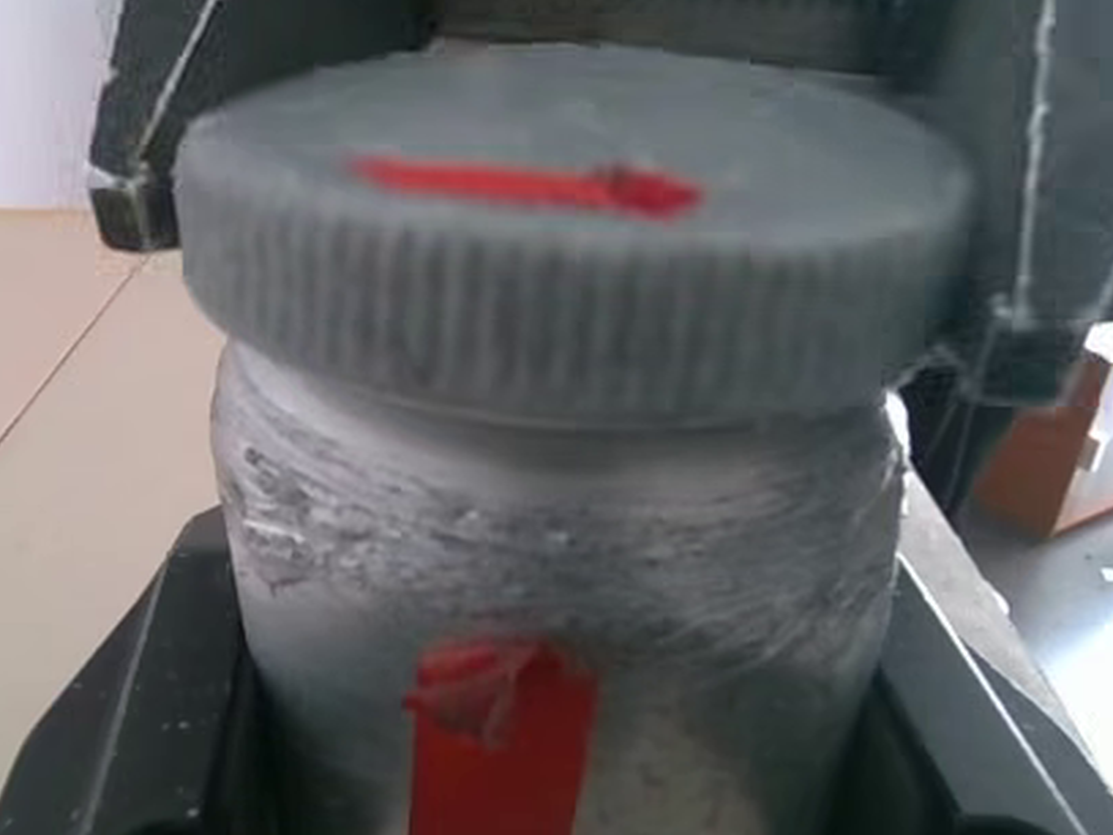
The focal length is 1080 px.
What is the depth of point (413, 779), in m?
0.06
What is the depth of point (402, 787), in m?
0.06
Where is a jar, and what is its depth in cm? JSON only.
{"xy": [555, 694], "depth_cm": 5.7}
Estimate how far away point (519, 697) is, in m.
0.06
